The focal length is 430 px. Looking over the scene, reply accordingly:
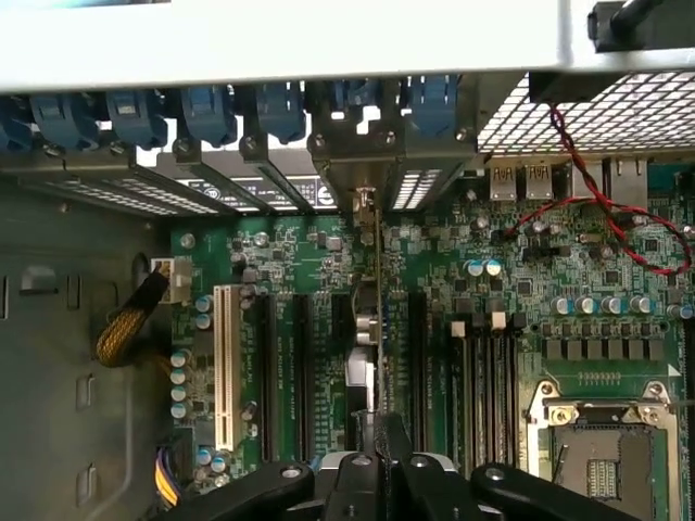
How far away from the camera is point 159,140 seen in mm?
122

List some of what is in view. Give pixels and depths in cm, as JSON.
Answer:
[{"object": "gpu", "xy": [375, 326], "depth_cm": 16.3}, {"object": "motherboard", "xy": [543, 282], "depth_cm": 22.8}]

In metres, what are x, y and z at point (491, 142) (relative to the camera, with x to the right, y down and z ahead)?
(0.061, -0.051, 0.178)

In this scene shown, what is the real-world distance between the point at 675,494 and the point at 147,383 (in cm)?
28.3

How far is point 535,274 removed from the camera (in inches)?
8.98

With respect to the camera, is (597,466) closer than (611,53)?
No

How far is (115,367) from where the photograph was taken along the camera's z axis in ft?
0.610

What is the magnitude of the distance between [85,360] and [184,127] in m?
0.116

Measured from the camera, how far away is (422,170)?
0.457ft

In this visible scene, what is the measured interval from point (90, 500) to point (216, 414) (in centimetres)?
6.3

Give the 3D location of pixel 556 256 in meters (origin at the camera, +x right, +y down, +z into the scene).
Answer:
(0.111, -0.005, 0.225)

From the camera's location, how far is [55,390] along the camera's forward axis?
6.41 inches

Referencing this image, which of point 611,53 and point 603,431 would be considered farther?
point 603,431

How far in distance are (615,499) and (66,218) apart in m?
0.294

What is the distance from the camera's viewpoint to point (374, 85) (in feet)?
0.375

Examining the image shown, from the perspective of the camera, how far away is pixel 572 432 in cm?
22.3

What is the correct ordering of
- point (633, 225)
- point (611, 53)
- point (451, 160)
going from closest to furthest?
point (611, 53)
point (451, 160)
point (633, 225)

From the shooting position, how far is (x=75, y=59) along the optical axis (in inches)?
3.36
